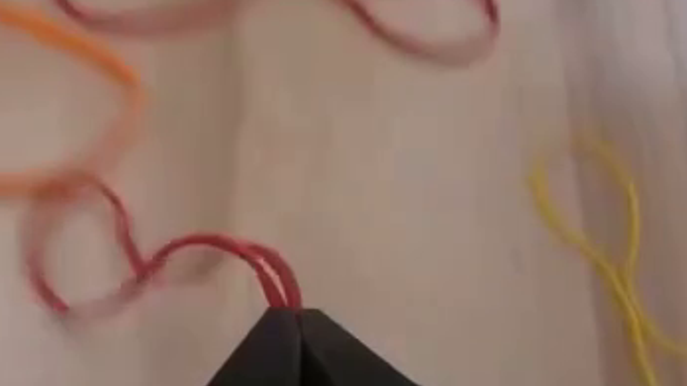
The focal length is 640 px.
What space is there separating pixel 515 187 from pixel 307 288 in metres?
0.077

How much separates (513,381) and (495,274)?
0.030 meters

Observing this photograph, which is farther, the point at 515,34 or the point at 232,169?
the point at 515,34

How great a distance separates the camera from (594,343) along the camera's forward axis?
7.60 inches

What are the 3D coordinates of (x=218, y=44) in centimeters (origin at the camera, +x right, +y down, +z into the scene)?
(-3.7, -4.4, 18.9)

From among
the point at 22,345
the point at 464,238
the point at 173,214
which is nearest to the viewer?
the point at 22,345

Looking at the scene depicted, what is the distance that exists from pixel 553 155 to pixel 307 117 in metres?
0.082

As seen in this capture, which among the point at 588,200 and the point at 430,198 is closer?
the point at 430,198

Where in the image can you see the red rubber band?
(151,266)

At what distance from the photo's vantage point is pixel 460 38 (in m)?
0.225

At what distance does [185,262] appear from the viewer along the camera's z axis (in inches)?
6.22

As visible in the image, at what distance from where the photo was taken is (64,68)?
0.550 ft

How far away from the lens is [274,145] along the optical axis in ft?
0.596

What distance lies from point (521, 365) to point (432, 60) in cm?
9.8

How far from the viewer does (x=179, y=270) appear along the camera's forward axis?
156mm

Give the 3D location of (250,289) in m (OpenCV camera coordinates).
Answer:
(-0.024, 0.025, 0.161)

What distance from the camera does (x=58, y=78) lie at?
0.544ft

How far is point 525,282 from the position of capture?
0.193 m
